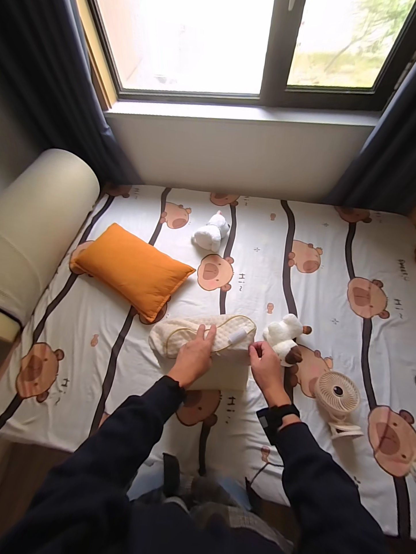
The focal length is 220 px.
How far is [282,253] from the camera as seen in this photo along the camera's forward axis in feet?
3.971

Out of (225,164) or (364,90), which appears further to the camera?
(225,164)

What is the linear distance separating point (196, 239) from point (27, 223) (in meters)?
0.740

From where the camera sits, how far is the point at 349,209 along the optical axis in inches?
49.70

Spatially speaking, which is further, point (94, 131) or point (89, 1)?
point (94, 131)

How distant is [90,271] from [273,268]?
3.015 ft

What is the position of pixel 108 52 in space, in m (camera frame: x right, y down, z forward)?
(-0.471, -1.063, 1.059)

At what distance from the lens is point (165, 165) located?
1507 millimetres

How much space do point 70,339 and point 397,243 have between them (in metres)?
1.694

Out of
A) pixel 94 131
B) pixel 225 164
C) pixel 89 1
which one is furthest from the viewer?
pixel 225 164

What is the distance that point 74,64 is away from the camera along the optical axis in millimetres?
906

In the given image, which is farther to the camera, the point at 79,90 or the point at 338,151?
the point at 338,151

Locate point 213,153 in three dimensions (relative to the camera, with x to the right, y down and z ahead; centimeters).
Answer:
(3.8, -82.9, 149.7)

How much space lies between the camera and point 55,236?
1.033 m

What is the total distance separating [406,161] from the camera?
102.1cm

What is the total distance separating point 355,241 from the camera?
1220 millimetres

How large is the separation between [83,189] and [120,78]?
2.096 feet

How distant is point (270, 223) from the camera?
1293 mm

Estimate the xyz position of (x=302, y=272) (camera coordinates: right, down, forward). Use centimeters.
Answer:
(48.8, -2.2, 115.5)

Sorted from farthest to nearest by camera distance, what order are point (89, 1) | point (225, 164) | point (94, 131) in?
point (225, 164) → point (94, 131) → point (89, 1)

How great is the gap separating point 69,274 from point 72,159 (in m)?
0.561

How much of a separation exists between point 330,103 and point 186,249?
3.265 feet

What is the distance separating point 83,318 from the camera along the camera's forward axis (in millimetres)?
1039
